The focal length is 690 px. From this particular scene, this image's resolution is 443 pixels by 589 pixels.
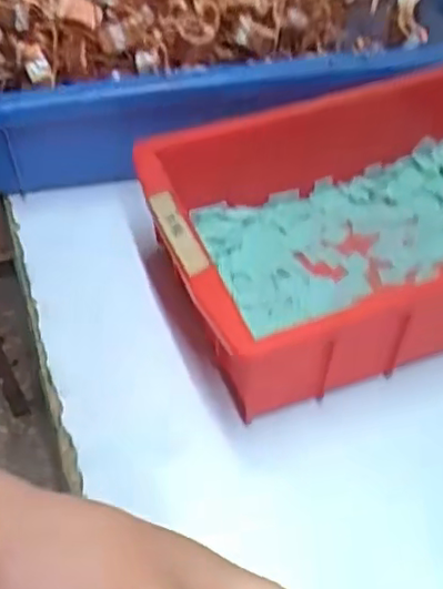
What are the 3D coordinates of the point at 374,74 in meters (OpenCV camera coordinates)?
(0.079, -0.110, 0.378)

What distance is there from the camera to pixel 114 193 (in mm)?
407

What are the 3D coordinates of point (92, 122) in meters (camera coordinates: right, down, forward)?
(-0.066, -0.085, 0.370)

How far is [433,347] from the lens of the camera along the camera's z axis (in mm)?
319

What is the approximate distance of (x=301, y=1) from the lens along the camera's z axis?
0.44 m

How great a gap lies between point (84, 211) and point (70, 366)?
0.339 ft

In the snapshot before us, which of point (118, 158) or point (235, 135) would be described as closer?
point (235, 135)

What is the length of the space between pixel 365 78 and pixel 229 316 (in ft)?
0.57

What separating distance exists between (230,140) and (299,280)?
75 millimetres

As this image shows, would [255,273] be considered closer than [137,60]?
Yes

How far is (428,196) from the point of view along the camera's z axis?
391 mm

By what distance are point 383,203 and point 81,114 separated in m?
0.17

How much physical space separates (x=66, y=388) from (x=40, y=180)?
0.446 feet

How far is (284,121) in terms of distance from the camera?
35.5 centimetres

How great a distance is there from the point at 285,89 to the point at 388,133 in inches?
2.40

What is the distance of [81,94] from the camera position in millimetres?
358

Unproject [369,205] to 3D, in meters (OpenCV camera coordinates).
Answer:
(0.081, -0.047, 0.391)

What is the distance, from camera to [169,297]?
1.197ft

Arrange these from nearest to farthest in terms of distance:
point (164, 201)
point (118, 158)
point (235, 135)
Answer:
point (164, 201), point (235, 135), point (118, 158)

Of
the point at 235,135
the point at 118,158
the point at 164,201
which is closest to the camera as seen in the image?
the point at 164,201

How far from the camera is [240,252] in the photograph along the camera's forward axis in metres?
0.36

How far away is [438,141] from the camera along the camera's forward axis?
402 millimetres

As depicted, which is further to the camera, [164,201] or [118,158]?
[118,158]
